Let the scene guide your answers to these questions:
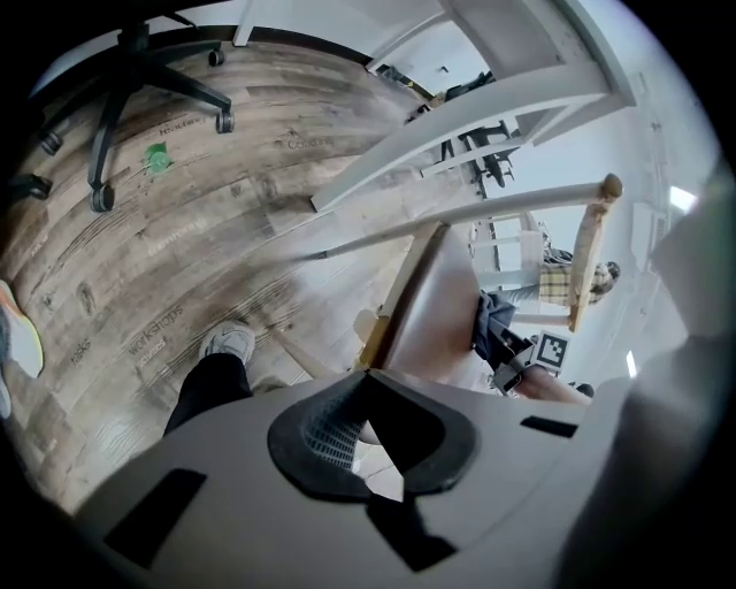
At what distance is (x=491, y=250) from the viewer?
2738 millimetres

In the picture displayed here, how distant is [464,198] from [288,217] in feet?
6.658

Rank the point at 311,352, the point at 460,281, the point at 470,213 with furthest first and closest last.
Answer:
the point at 311,352, the point at 460,281, the point at 470,213

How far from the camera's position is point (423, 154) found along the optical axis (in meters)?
1.090

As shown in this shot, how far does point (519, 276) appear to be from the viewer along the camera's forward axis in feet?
4.525

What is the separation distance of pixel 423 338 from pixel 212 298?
474 millimetres

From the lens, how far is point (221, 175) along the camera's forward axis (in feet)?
1.109

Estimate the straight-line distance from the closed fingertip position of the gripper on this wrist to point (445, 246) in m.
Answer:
0.213

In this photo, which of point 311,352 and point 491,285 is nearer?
point 311,352

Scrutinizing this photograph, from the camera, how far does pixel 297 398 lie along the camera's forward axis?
72 millimetres

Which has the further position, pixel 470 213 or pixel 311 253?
pixel 311 253

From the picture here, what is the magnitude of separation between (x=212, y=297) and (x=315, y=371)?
34.1 centimetres

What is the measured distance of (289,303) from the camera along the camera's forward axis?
0.486 metres

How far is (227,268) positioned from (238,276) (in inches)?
1.42

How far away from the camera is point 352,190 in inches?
16.98

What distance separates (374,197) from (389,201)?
0.105 meters

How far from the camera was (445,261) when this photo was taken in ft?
0.795

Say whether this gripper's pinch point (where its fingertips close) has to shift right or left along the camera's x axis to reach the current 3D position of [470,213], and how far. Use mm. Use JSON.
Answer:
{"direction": "right", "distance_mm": 154}

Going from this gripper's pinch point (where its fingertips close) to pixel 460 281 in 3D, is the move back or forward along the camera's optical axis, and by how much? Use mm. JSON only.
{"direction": "forward", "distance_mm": 168}

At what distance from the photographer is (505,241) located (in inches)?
56.74

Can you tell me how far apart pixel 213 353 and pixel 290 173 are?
21.89 inches

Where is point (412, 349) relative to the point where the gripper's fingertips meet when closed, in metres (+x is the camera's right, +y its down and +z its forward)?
(0.043, 0.012, 0.072)

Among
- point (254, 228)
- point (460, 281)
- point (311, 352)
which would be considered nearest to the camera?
point (460, 281)

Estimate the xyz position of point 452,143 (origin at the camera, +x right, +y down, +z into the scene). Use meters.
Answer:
(1.115, -1.886, 1.696)

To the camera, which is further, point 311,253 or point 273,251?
point 311,253

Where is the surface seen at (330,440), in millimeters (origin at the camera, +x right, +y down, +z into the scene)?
(-18, 76, 71)

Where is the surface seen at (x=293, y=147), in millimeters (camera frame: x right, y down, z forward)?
(-245, -486, 471)
